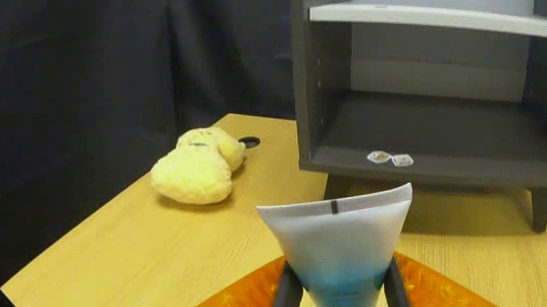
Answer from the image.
As seen in the photo, which lies farther from the camera: pixel (246, 45) or the dark bottom floor at (445, 130)?
[A] pixel (246, 45) [B] the dark bottom floor at (445, 130)
A

As seen in the photo, which lies farther from the camera: pixel (510, 241) or the white shelf at (450, 21)?
[A] the white shelf at (450, 21) [B] pixel (510, 241)
B

As seen in the photo, which lies farther from the camera: the yellow plush toy at (197, 166) or the wooden table at (157, 257)?
[A] the yellow plush toy [B] the wooden table
A

As seen in the photo, which lies farther from the camera: pixel (474, 141) or pixel (184, 2)?
[A] pixel (184, 2) [B] pixel (474, 141)
A

As seen in the photo, which lies farther from the camera: pixel (539, 105) or pixel (90, 185)?
[A] pixel (90, 185) [B] pixel (539, 105)
A

I'm checking: pixel (95, 12) further than 40 cm from the camera?
[A] No [B] Yes
B

What is the Euclidean distance between the yellow plush toy at (197, 166) and the dark bottom floor at (445, 130)?
[A] 60.0 cm [B] 24.5 cm [C] 38.4 cm [D] 93.8 cm
C

